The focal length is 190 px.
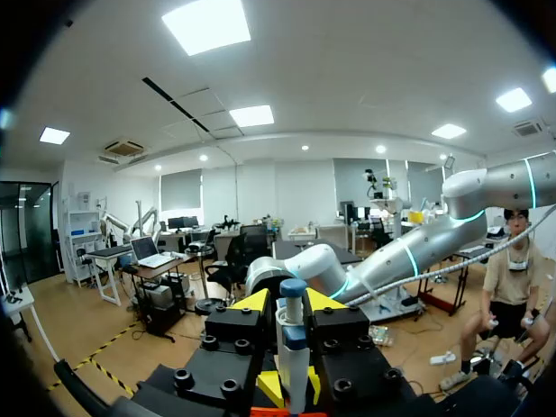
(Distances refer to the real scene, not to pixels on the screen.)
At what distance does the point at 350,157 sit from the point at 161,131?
4.432m

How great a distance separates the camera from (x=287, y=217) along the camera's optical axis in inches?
189.78

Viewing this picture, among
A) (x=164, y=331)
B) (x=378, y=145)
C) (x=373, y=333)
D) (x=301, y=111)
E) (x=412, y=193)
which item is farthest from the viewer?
(x=412, y=193)

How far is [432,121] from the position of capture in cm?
215.9

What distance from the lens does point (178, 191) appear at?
4.951 meters

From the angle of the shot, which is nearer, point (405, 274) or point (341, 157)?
point (405, 274)

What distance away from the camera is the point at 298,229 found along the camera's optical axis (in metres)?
3.669

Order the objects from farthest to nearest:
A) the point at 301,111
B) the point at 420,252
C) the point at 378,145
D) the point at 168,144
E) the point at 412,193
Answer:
1. the point at 412,193
2. the point at 378,145
3. the point at 168,144
4. the point at 301,111
5. the point at 420,252

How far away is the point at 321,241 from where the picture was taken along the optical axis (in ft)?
7.785

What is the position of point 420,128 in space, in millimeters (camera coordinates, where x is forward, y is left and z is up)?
(2555, -2570, 1522)

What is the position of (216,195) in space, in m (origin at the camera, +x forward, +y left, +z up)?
(4.873, 1.616, 0.342)

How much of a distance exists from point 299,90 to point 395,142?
2483 millimetres

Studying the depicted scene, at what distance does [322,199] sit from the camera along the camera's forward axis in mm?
4819

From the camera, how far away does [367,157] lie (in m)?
4.588

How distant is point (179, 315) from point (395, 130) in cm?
447.9

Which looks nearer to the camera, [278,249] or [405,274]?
[405,274]

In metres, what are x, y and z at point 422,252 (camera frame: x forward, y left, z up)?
(0.307, -0.299, -0.088)

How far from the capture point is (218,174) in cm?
488.1

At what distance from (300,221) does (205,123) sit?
321.5 cm

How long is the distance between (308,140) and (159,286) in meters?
3.494

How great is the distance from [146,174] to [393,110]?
6133 millimetres

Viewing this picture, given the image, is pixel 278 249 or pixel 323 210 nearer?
pixel 278 249

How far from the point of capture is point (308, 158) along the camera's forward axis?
190.56 inches
